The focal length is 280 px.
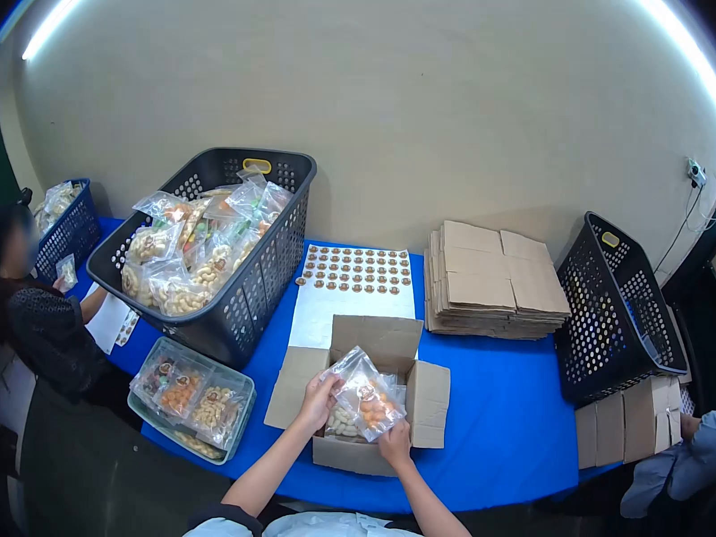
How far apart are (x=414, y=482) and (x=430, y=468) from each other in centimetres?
14.7

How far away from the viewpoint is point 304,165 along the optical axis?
68.5cm

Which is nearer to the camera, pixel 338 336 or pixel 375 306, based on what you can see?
pixel 338 336

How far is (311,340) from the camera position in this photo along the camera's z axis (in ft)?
2.367

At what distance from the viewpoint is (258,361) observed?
0.675 m

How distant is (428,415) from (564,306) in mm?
504

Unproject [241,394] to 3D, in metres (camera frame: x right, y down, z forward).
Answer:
(-0.264, 0.286, 0.536)

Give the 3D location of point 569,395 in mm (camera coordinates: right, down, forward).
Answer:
(621, 367, 560)

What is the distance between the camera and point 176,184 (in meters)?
0.677

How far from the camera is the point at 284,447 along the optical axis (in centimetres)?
36.8

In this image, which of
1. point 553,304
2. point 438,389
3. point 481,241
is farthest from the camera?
point 481,241

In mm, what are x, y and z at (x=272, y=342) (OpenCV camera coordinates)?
(-234, 202, 707)

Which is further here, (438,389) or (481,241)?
(481,241)

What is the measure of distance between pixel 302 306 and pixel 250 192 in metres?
0.357

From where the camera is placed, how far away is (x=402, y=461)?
15.81 inches

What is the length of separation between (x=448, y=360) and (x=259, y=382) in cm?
51.2

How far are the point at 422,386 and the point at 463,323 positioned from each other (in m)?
0.241

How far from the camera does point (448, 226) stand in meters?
0.819

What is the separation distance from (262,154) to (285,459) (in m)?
0.756

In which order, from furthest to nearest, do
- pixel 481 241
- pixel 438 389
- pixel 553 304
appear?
pixel 481 241 → pixel 553 304 → pixel 438 389

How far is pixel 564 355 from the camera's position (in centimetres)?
63.8

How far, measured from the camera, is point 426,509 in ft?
1.055

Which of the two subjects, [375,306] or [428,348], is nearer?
[428,348]
